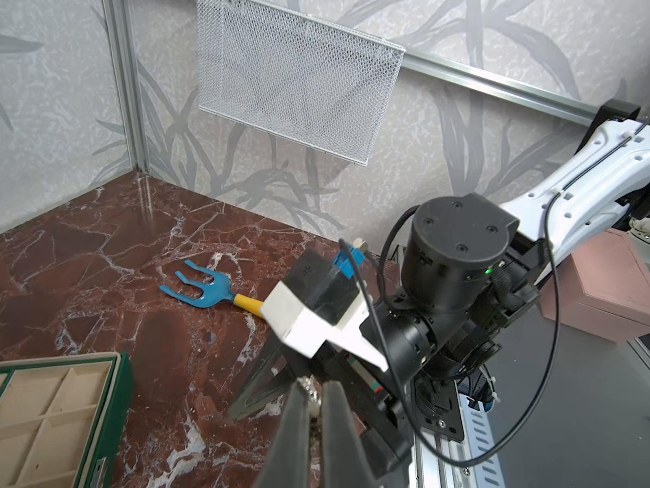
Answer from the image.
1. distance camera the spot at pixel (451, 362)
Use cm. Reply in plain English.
The spot at pixel (451, 362) sits about 40.1cm away.
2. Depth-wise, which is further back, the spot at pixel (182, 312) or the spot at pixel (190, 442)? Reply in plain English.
The spot at pixel (182, 312) is the farther one.
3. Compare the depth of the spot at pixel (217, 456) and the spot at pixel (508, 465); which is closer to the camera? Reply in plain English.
The spot at pixel (217, 456) is nearer.
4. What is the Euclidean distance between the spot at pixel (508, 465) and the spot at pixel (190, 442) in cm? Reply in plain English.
That's roughly 41.2cm.
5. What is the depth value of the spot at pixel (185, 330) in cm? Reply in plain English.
Somewhere near 40.3cm.
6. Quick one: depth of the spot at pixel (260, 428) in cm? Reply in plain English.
Roughly 33.5cm from the viewpoint.
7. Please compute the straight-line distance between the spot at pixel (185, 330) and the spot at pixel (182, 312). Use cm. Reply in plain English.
Close to 3.4cm.
